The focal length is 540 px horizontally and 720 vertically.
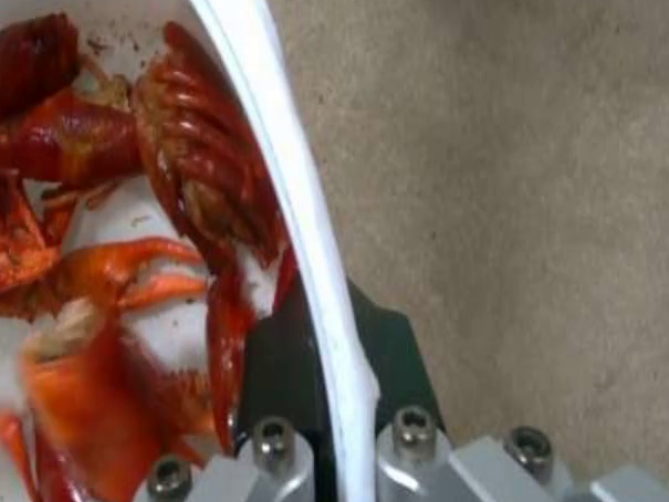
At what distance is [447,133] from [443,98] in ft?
0.108

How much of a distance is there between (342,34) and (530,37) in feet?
0.768

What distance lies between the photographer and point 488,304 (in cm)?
70.2

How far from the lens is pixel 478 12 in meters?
0.694

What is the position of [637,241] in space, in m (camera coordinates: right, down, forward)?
(0.340, -0.007, 0.654)

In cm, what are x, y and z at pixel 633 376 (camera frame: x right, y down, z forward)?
(34.0, 10.9, 66.2)

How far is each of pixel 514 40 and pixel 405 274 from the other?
25.2cm

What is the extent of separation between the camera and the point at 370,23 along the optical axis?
73.4 cm

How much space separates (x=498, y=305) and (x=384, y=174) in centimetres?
19.0

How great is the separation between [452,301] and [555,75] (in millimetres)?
235

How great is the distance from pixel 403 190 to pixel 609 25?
0.269 m

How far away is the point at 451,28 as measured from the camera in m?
0.703

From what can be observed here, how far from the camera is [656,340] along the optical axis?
2.143ft

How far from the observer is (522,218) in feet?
2.253

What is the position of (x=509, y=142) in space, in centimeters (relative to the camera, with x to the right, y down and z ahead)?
(21.0, -9.9, 68.8)

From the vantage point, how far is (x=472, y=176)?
703 millimetres

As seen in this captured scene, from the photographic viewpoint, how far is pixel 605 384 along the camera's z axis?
2.200ft

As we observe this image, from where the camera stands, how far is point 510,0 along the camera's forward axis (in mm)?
682
